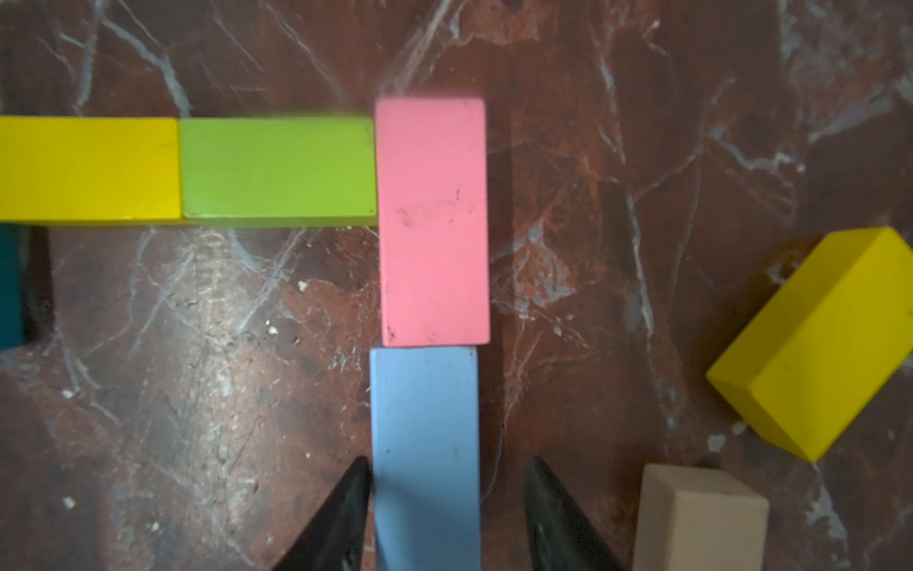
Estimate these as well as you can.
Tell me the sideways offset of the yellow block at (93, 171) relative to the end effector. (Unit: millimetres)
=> I'd say 90mm to the left.
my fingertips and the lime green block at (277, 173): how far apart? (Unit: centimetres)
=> roughly 9.1cm
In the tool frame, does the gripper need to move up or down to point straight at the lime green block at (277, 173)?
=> Move up.
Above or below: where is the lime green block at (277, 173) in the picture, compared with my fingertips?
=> The lime green block at (277, 173) appears above the fingertips in the picture.
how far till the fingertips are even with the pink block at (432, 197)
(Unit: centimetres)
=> I'd say 2.2cm.
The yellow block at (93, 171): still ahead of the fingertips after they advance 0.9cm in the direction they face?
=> Yes.
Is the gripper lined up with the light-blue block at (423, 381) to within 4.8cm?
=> Yes.
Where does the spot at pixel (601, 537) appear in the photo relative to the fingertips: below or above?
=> In the photo, the spot at pixel (601, 537) is below the fingertips.
